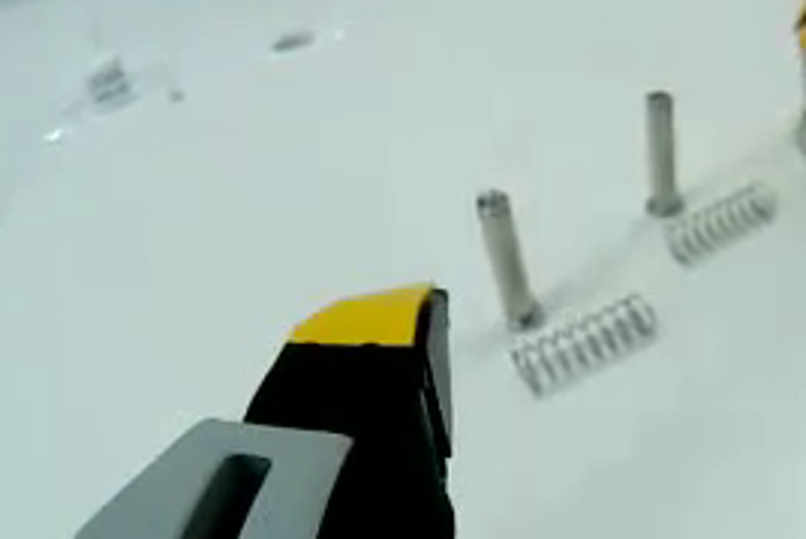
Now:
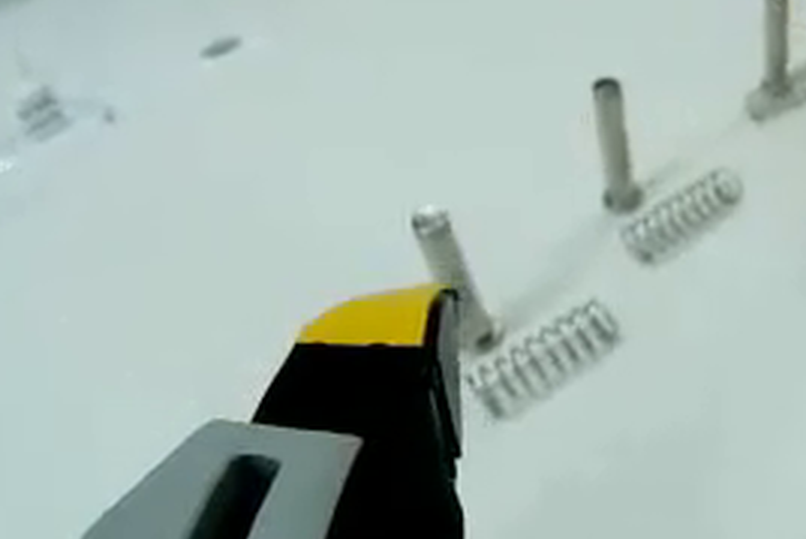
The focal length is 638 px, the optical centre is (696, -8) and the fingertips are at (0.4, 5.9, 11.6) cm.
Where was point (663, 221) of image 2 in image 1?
[701, 227]
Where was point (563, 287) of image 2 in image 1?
[606, 280]
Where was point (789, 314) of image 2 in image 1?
out of view
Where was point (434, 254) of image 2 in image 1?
[492, 232]
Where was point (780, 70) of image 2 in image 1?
out of view
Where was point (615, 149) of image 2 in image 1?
[661, 158]
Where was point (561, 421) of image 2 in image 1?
[594, 408]
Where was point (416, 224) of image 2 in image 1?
[480, 203]
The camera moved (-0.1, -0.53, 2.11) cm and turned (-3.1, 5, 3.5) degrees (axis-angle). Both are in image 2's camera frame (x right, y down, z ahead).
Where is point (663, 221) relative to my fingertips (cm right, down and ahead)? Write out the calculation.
Match in image 1: (701, 227)
Lens distortion: small
Without the rotation = (701, 227) rotated by (3.1, -5, -3.5) degrees = (659, 190)
Parallax in y = 190 - 221 = -31 px
Pixels from centre = 190 - (-8) = 198 px
Depth = (focal length × move down - pixels from centre × move ahead) / parallax = (638 × (-0.53) - 198 × 2.11) / (-31) = (-338.14 - 417.78) / (-31) = -755.92 / (-31) = 24.4 cm
Right of the camera ≈ -1.3 cm
Down from the camera ≈ 9.2 cm
From the fingertips = (right, down, depth) - fingertips = (-1.3, 9.2, 24.4) - (0.4, 5.9, 11.6) = (-1.7, 3.3, 12.8) cm
If I closed now, would that point be between the fingertips? no
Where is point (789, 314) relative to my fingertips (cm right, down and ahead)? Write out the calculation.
Match in image 1: out of view, so can't triangulate
Depth ≈ 19.6 cm
Right of the camera ≈ 3.2 cm
Down from the camera ≈ 11.0 cm
From the fingertips = (right, down, depth) - fingertips = (3.2, 11.0, 19.6) - (0.4, 5.9, 11.6) = (2.8, 5.1, 8.0) cm
If I closed now, would that point be between the fingertips? no
